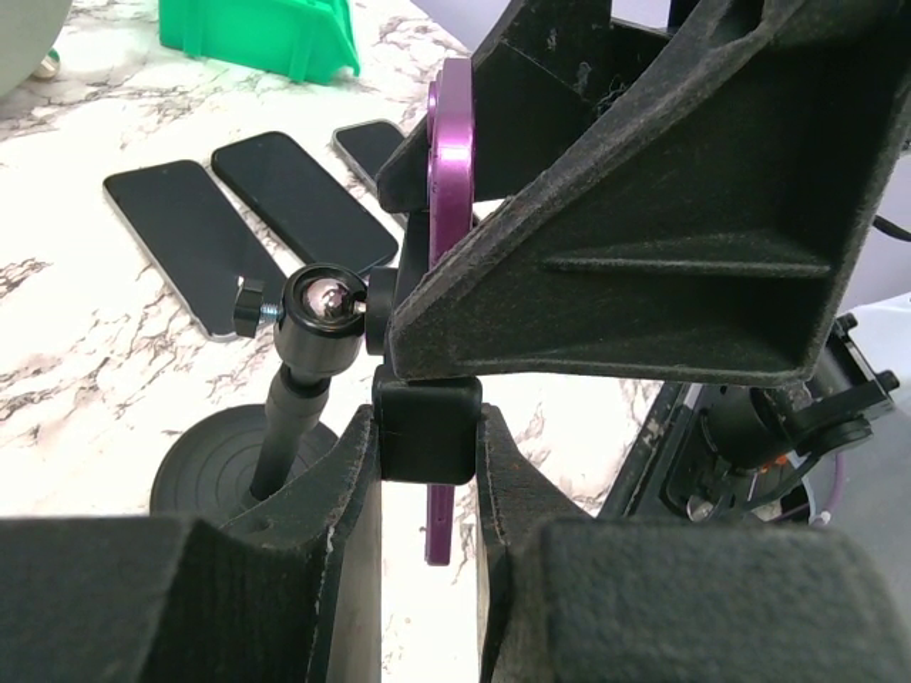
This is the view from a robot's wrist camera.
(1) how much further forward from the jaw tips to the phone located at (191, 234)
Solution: Close to 22.4cm.
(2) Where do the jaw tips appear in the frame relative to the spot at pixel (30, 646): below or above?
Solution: In the frame, the jaw tips are above the spot at pixel (30, 646).
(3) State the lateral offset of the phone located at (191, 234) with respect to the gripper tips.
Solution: About 17.8cm left, I think.
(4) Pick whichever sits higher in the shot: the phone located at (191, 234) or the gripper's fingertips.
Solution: The phone located at (191, 234) is higher in the shot.
